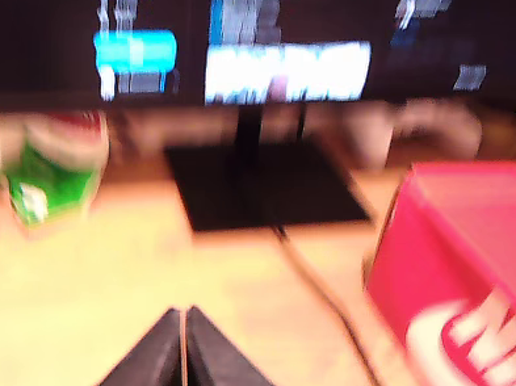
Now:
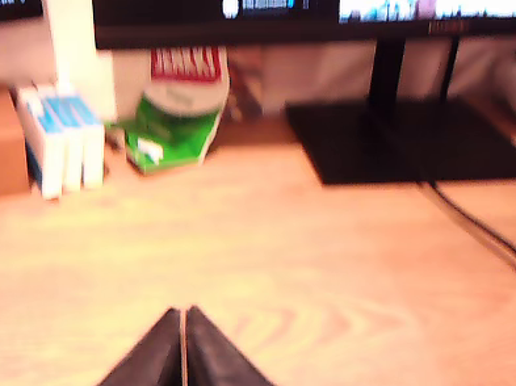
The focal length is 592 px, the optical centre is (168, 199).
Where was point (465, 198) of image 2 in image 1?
[310, 252]
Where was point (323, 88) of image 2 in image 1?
[196, 131]
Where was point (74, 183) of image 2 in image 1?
out of view
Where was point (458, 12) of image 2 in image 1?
[304, 96]
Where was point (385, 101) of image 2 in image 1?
[249, 147]
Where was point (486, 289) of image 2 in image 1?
[319, 349]
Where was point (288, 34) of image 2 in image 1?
[161, 108]
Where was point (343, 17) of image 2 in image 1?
[210, 95]
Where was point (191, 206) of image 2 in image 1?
[74, 267]
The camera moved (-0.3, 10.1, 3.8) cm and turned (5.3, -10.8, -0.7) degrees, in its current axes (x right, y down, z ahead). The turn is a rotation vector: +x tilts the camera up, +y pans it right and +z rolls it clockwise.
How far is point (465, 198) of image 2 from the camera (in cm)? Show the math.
Match in image 1: (310, 252)
Lens distortion: small
Without the rotation = (310, 252) rotated by (-5.3, 10.8, 0.7) degrees = (437, 316)
Disparity in y = 316 − 198 = 118 px
Pixels from centre = 316 − 199 = 117 px
Depth = (focal length × move down − pixels from centre × move ahead) / disparity = (592 × 10.1 − 117 × 3.8) / 118 = (5979.2 − 444.6) / 118 = 5534.6 / 118 = 46.9 cm
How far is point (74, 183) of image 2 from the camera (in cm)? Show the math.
Match in image 1: out of view, so can't triangulate
Depth by eye ≈ 50.5 cm
